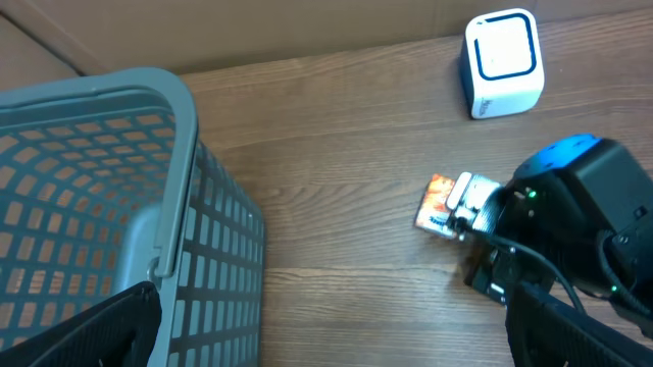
Which is farther away in this picture, the spot at pixel (498, 198) or the spot at pixel (127, 217)?
[A] the spot at pixel (498, 198)
[B] the spot at pixel (127, 217)
Answer:
B
How far do you reckon the spot at pixel (498, 198) is from the spot at pixel (30, 314)?
[A] 0.530 meters
[B] 0.323 meters
Answer:
A
What is the depth value of the spot at pixel (341, 44)?
[A] 1.179 meters
[B] 0.294 meters
[C] 0.589 meters
Answer:
C
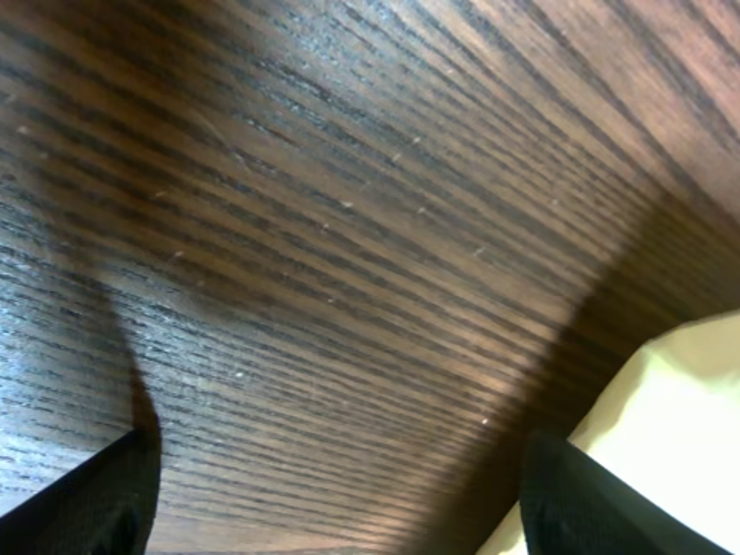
Which is farther away in this picture, the spot at pixel (474, 336) or the spot at pixel (82, 198)?
[A] the spot at pixel (82, 198)
[B] the spot at pixel (474, 336)
Answer:
B
How far do you reckon the spot at pixel (82, 198) is from the spot at pixel (549, 195)?
[A] 0.079 meters
[B] 0.051 meters
[C] 0.123 meters
Answer:
A
What is the depth value of the spot at pixel (478, 413)?
[A] 0.118 meters
[B] 0.065 meters
[C] 0.379 meters
[D] 0.211 meters
Answer:
A
